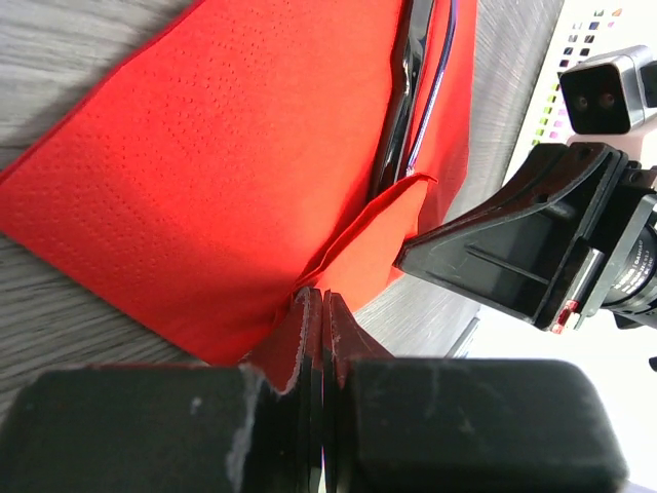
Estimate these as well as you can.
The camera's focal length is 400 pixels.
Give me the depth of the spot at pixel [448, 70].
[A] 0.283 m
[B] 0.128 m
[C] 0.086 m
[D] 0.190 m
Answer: [D]
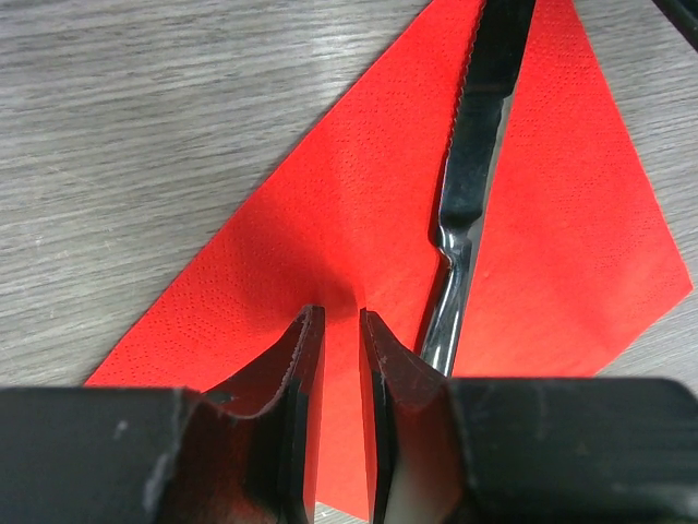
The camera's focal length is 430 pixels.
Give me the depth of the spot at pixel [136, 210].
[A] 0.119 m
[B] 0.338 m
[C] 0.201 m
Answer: [A]
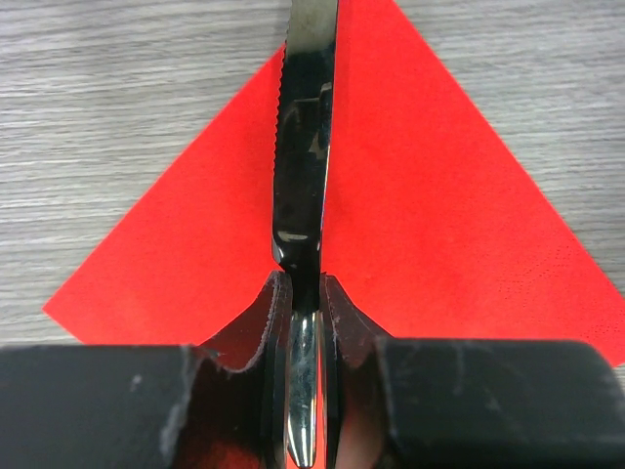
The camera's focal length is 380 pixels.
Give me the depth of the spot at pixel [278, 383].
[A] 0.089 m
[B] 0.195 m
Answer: [A]
